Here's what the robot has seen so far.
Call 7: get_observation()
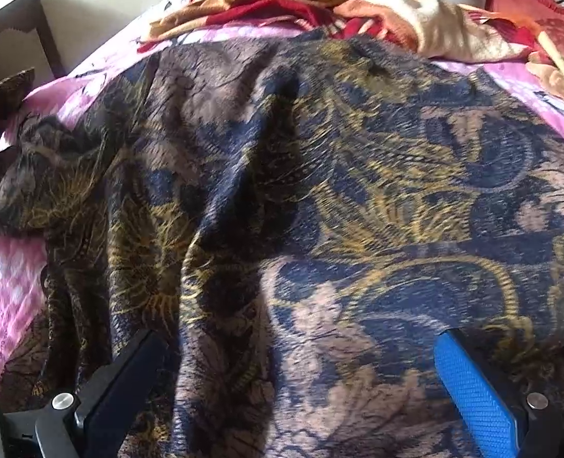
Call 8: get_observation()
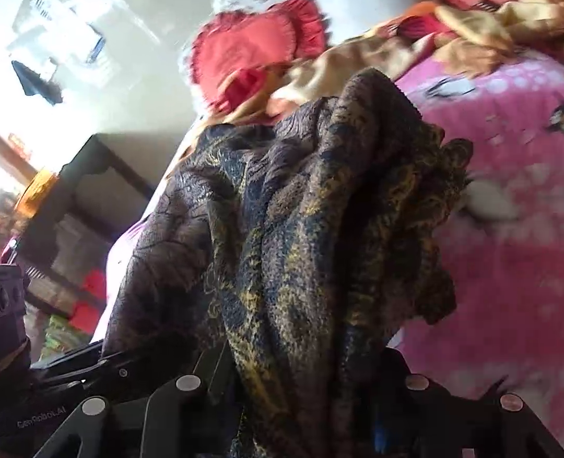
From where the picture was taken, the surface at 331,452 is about 7.1 centimetres away.
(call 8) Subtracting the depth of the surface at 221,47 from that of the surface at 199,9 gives 22.5 centimetres.
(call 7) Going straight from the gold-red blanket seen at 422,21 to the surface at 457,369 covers 28.2 centimetres.
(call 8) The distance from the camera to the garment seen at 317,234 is 8.1 centimetres.
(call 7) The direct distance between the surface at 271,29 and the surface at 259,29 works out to 1.2 centimetres.
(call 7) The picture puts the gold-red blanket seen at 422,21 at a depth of 22.6 centimetres.
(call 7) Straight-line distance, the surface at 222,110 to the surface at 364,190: 10.8 centimetres.
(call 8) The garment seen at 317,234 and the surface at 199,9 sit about 126.1 centimetres from each other.
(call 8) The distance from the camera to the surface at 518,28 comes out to 25.5 centimetres.
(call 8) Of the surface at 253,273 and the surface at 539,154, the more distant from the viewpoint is the surface at 539,154.
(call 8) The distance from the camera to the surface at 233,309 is 9.6 centimetres.
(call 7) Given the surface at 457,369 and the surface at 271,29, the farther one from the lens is the surface at 271,29.
